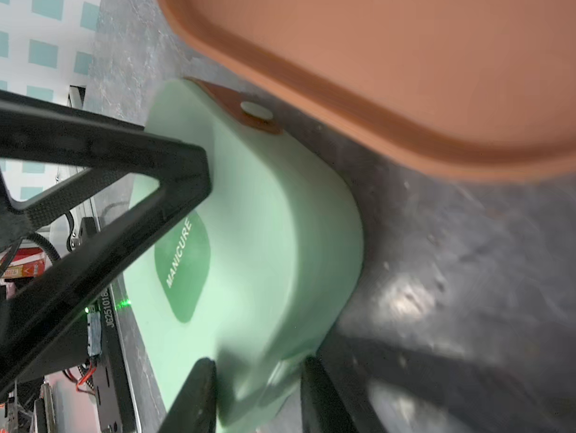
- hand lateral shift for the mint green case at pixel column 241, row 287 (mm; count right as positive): -6
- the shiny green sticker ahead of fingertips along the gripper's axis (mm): 38
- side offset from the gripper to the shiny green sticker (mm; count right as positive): -31
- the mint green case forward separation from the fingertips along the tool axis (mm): 10
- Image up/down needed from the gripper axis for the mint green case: up
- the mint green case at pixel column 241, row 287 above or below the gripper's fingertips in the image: above
